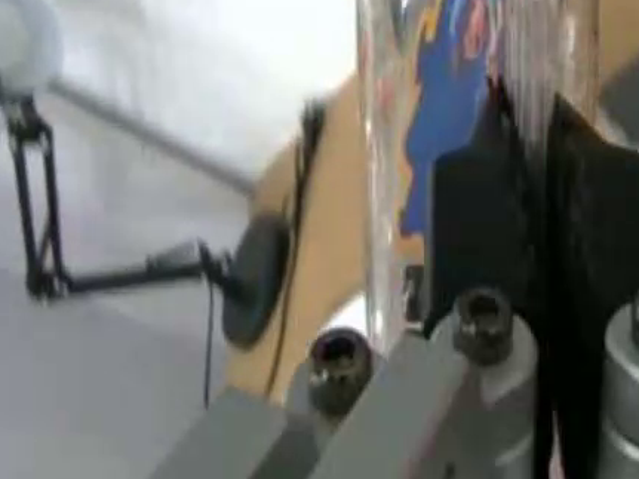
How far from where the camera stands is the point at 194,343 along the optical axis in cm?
152.9

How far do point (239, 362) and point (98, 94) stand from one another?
1.187 ft

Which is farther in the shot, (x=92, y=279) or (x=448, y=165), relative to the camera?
(x=92, y=279)

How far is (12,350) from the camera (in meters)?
1.368

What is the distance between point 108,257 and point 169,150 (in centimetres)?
19.6

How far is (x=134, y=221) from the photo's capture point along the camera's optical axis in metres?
1.238

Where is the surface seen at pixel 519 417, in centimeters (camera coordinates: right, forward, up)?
(2.5, 8.9, -1.7)

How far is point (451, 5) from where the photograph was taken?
0.497 feet

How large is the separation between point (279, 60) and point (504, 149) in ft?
3.035

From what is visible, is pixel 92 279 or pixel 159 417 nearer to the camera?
pixel 92 279

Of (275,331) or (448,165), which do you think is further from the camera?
(275,331)

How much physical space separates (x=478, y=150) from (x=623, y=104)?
467 millimetres

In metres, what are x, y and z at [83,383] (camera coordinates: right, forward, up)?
(-0.408, 1.422, -0.187)

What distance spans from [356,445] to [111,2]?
0.984 metres

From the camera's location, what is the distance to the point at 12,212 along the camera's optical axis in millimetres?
1278

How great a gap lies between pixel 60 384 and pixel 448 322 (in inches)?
54.59

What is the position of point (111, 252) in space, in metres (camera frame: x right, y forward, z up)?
(-0.333, 1.292, -0.012)

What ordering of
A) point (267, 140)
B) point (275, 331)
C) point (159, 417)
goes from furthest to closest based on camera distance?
point (159, 417)
point (267, 140)
point (275, 331)

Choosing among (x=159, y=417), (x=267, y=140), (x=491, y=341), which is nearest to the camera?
(x=491, y=341)

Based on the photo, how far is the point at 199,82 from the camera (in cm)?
107.5

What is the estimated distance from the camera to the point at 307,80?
104.5cm

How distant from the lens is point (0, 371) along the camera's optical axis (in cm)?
134.4

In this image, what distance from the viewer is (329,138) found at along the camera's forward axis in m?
1.020
